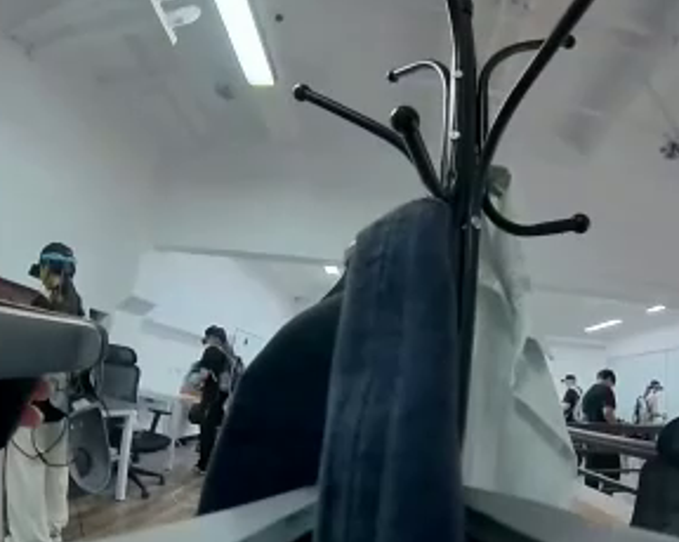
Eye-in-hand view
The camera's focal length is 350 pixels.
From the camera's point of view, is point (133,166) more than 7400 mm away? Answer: no
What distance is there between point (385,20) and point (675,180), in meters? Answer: Approximately 3.259 m.
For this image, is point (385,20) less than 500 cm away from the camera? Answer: yes
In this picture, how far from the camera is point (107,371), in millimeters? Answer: Its depth is about 2695 mm.
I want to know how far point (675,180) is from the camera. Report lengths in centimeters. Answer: 271.7 cm or so.
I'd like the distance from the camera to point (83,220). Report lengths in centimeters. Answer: The camera is 262.6 cm from point (83,220).
